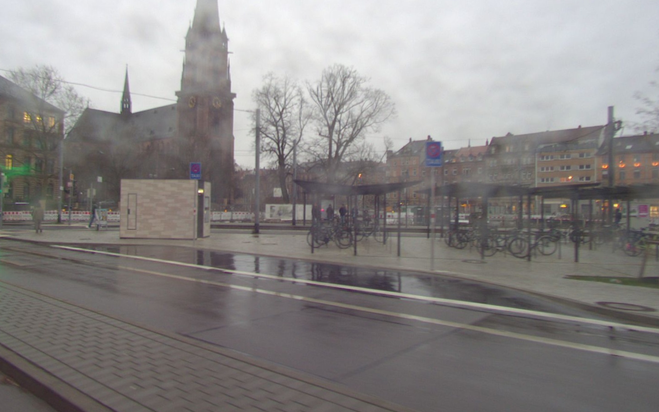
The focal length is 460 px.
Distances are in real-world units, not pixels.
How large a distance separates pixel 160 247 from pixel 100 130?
57642 mm

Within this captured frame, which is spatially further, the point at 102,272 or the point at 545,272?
the point at 545,272

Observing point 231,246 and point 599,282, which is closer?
point 599,282

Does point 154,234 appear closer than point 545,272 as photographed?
No

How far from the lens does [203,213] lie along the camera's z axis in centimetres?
2228

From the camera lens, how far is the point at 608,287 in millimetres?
10192

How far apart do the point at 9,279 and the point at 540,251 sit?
1691cm

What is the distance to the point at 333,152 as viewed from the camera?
2747 inches

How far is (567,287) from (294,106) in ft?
202

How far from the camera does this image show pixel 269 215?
155 feet

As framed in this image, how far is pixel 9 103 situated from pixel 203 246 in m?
58.3

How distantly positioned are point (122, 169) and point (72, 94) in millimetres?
13638

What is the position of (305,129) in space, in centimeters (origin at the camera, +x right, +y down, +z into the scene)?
(-356, -1080, 6563)

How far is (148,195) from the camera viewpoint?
68.3ft

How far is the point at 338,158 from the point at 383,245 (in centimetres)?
4486

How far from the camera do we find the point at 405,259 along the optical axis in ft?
50.1

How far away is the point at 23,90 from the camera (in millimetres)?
56332

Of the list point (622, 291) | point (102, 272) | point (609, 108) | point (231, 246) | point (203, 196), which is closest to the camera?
point (622, 291)

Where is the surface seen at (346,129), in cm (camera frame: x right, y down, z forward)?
(225, -1021, 6302)

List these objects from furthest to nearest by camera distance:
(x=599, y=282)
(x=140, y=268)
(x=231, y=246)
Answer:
(x=140, y=268)
(x=231, y=246)
(x=599, y=282)

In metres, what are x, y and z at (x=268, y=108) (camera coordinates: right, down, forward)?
(-9.00, -13.98, 66.10)

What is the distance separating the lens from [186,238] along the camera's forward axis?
20.8 m

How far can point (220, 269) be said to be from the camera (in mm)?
11681
